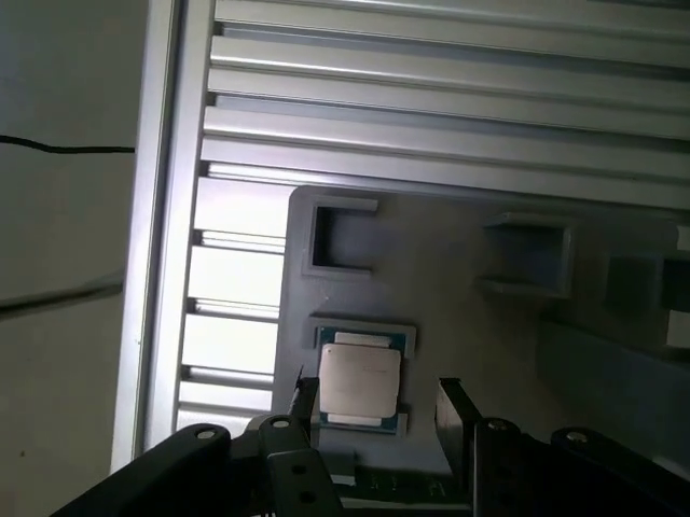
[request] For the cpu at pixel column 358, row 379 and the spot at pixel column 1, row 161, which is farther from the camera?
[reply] spot at pixel column 1, row 161
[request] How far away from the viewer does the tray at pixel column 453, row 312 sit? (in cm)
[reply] 23.7
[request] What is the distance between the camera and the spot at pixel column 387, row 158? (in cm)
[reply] 24.1
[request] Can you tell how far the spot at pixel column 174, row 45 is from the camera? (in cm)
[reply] 24.1
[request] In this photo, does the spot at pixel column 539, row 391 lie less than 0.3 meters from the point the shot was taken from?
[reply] Yes
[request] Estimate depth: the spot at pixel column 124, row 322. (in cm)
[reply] 24.5
